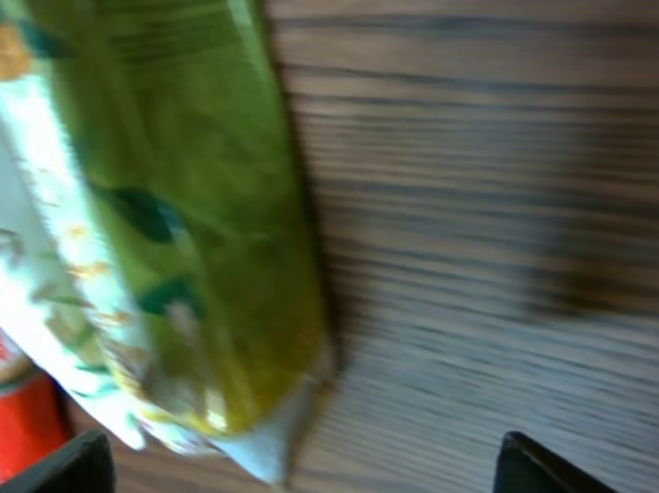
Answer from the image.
I need to know whether the green packet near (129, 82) is less than 0.03 m from the hand's fingertips. Return a boolean. -> False
